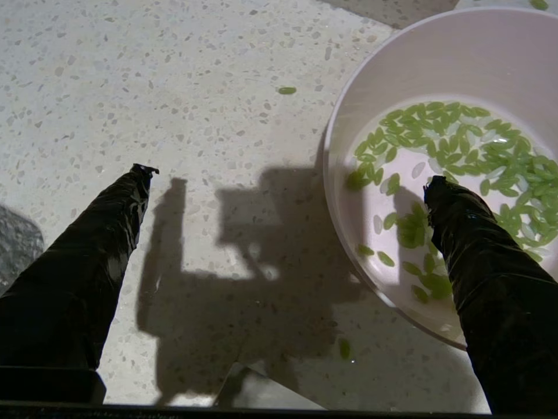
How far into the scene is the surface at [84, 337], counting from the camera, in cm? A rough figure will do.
approximately 7 cm
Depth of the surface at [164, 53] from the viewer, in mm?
approximately 184 mm
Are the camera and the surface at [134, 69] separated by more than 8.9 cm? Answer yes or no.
yes
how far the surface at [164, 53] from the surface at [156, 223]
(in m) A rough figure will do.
approximately 0.09 m
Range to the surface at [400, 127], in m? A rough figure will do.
approximately 0.18 m
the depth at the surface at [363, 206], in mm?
approximately 172 mm
